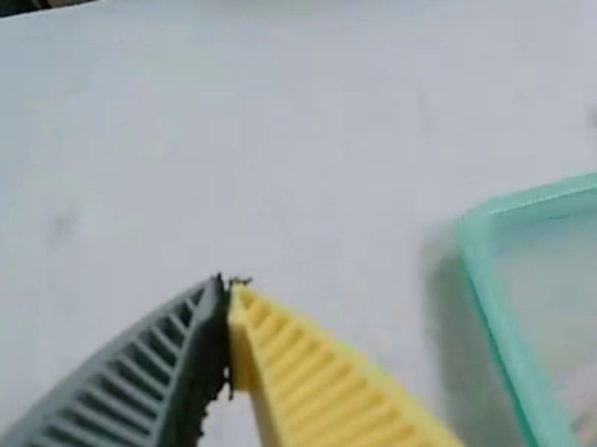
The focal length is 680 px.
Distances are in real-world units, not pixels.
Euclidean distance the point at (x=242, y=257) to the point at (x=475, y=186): 0.110 m
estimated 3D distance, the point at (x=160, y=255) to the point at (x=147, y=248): 0.009 m
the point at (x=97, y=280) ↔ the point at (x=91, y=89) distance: 0.150 m
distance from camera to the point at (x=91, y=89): 0.414 m
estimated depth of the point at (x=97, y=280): 0.317 m
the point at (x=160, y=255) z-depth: 0.319 m
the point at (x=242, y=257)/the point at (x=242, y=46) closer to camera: the point at (x=242, y=257)
